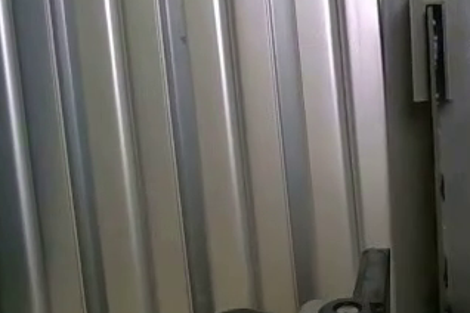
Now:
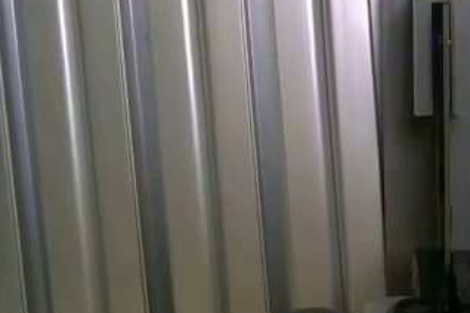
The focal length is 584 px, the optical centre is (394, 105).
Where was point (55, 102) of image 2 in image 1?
[104, 96]
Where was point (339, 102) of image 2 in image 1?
[353, 91]
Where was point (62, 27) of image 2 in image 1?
[110, 30]
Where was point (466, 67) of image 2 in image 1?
[463, 58]
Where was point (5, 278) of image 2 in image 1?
[63, 251]
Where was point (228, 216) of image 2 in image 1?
[258, 193]
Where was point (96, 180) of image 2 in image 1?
[142, 164]
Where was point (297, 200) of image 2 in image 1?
[318, 177]
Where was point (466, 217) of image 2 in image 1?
[465, 189]
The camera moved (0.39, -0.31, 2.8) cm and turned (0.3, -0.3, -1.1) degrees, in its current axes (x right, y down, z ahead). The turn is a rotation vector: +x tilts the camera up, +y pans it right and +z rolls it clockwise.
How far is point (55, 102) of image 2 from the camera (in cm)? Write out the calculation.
Match in image 1: (104, 96)
Lens distortion: small
Without the rotation = (104, 96) rotated by (-0.3, 0.3, 1.1) degrees = (108, 94)
Parallax in x = 108 - 55 = 53 px
Pixels from centre = 108 - 394 = -286 px
Depth = (focal length * move right - pixels from centre * move ahead) / parallax = (584 * 0.39 - (-286) * 2.8) / 53 = (227.76 - (-800.8)) / 53 = 1028.56 / 53 = 19.4 cm
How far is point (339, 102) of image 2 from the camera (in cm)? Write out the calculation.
Match in image 1: (353, 91)
Lens distortion: small
Without the rotation = (353, 91) rotated by (-0.3, 0.3, 1.1) degrees = (356, 93)
Parallax in x = 356 - 339 = 17 px
Pixels from centre = 356 - 394 = -38 px
Depth = (focal length * move right - pixels from centre * move ahead) / parallax = (584 * 0.39 - (-38) * 2.8) / 17 = (227.76 - (-106.4)) / 17 = 334.16 / 17 = 19.7 cm
